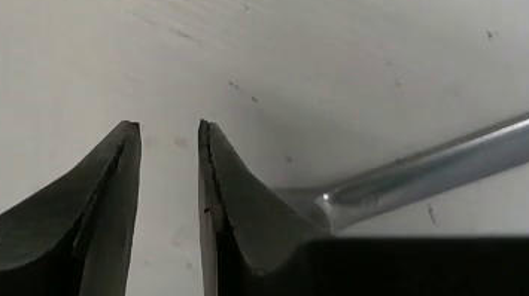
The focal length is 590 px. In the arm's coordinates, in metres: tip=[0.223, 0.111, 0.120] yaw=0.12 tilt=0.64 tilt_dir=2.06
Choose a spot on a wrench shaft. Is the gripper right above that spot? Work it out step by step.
Wrench shaft: pixel (520, 136)
Going straight down, the gripper lands at: (244, 36)
Gap right in the picture ≈ 0.114 m
Gap up in the picture ≈ -0.032 m
Picture right, in the arm's axes = (cos(yaw), sin(yaw)) = (cos(0.12), sin(0.12)) = (0.993, 0.120)
Picture up, in the arm's axes = (-sin(yaw), cos(yaw)) = (-0.120, 0.993)
Move = gap right × picture right + gap up × picture up = 0.114 × (0.993, 0.120) + (-0.032) × (-0.120, 0.993) = (0.117, -0.018) m
Target = tip + move = (0.223, 0.111) + (0.117, -0.018) = (0.340, 0.093) m
Distance to move = √(0.117² + (-0.018)²) = 0.118 m
Lined up (within 0.02 m)? 0.118 ≥ 0.02, so no
